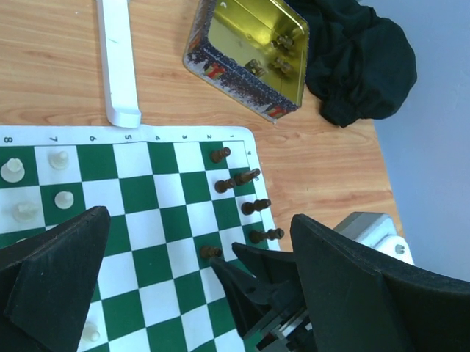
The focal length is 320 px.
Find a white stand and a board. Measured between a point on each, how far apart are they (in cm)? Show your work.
White stand: pixel (115, 37), depth ≈ 33.9 cm
Board: pixel (141, 171), depth ≈ 34.0 cm
Difference in the image plane ≈ 14.8 cm
Depth difference = 34.0 − 33.9 = 0.1 cm
Straight-line distance = √(difference in the image plane² + depth difference²) = √(14.8² + 0.1²) = 14.8 cm
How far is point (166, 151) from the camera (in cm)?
36.3
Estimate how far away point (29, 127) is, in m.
0.287
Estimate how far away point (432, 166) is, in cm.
62.3
